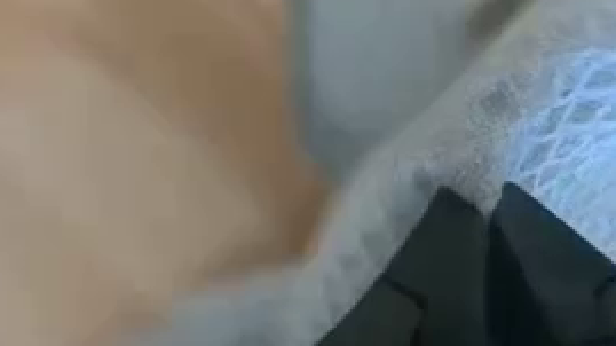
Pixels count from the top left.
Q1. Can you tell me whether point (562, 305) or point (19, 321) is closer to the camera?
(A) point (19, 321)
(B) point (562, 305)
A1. B

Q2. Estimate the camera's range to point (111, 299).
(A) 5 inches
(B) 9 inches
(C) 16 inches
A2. B

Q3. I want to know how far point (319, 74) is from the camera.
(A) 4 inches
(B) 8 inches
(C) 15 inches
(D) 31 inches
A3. B

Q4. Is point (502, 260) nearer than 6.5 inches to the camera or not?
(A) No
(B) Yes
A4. B

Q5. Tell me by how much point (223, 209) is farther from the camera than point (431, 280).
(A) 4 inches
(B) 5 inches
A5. B

